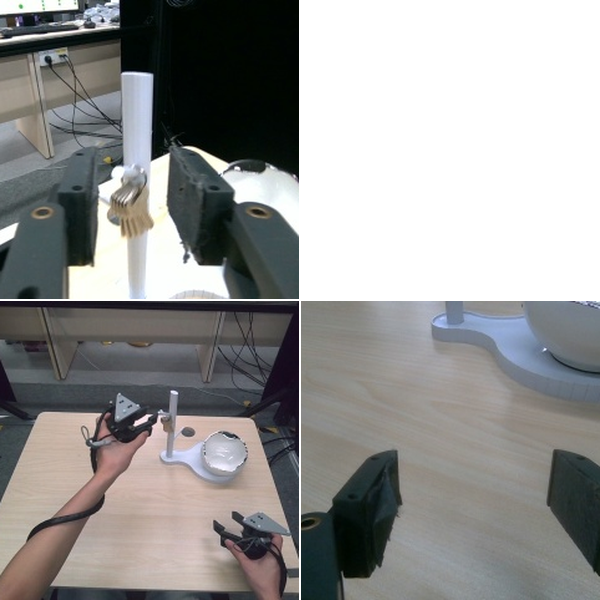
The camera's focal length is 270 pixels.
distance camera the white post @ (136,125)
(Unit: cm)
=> 17.2 cm
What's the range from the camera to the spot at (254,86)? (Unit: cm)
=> 93.4 cm
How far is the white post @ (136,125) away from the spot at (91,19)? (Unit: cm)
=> 175.2 cm
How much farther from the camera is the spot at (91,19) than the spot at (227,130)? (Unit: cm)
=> 61.3 cm
